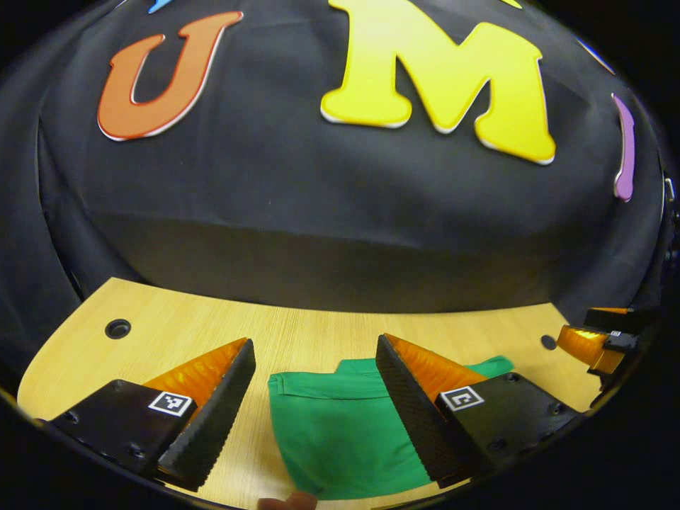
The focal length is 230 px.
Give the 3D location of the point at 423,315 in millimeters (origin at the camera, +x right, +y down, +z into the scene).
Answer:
(160, 127, 393)

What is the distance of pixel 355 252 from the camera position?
0.921 feet

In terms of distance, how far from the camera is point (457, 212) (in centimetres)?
25.1

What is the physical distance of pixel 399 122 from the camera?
0.192 metres

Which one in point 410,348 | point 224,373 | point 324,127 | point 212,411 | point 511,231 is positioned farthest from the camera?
point 511,231

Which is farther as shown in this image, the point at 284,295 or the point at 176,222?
the point at 284,295

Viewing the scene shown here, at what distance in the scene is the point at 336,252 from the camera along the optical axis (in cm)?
28.0

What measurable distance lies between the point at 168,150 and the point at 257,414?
38.8 centimetres

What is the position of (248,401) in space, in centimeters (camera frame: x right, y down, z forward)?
(-11.3, 21.7, 21.7)

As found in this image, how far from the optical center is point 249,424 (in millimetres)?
186

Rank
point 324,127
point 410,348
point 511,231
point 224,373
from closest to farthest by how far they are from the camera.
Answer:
point 224,373 → point 410,348 → point 324,127 → point 511,231

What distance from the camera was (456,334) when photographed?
0.350 metres

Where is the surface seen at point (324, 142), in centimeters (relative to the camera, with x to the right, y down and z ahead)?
(-1.3, -13.0, 20.3)

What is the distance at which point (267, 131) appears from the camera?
19.1cm

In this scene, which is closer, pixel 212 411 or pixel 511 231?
pixel 212 411

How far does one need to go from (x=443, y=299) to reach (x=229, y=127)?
0.415 m

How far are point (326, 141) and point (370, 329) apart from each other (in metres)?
0.319

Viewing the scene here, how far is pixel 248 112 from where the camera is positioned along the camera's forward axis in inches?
6.92

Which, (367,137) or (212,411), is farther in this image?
(367,137)

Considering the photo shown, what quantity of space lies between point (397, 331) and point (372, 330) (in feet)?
0.142

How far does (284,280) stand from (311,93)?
0.275 m

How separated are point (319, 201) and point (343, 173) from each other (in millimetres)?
43

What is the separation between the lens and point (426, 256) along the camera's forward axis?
0.944ft
